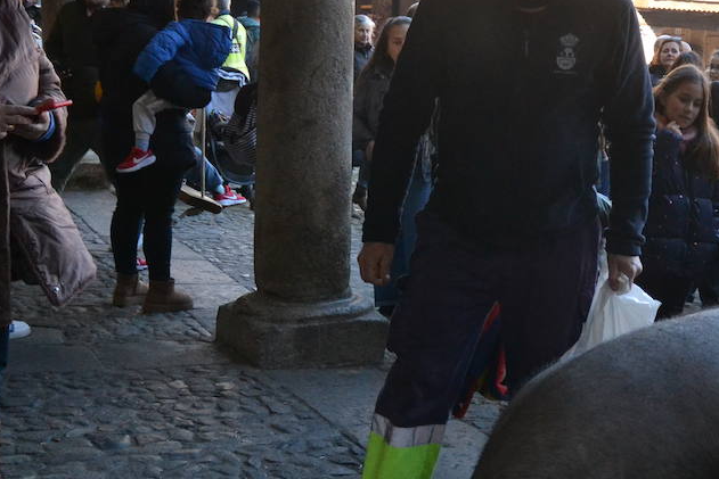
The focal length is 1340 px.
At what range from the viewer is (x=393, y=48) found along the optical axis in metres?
9.03

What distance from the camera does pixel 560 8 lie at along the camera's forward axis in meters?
3.67

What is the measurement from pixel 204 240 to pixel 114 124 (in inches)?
131

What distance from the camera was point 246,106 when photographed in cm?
1351

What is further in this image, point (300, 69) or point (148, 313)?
point (148, 313)

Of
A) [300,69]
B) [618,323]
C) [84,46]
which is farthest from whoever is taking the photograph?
[84,46]

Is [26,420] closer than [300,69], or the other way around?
[26,420]

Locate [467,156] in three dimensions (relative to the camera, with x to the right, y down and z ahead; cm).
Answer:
(31, -24, 381)

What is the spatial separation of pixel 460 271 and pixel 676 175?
309cm

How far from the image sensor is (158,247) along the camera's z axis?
7.69m

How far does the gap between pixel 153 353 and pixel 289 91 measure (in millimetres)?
1460

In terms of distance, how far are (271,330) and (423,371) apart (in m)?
2.68

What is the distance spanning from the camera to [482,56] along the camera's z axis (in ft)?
12.2

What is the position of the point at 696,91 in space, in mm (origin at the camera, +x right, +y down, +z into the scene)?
(1736, -769, 6817)

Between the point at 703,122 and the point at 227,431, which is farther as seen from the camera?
the point at 703,122

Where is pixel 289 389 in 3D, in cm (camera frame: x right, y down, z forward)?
(-31, 68, 606)

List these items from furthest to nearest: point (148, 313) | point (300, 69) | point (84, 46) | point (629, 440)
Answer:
1. point (84, 46)
2. point (148, 313)
3. point (300, 69)
4. point (629, 440)

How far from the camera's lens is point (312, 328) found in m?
6.46

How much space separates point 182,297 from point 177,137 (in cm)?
92

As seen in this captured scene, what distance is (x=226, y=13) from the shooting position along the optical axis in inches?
594

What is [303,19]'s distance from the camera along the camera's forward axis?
256 inches

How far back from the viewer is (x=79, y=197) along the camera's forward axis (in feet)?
41.9

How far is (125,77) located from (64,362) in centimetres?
192
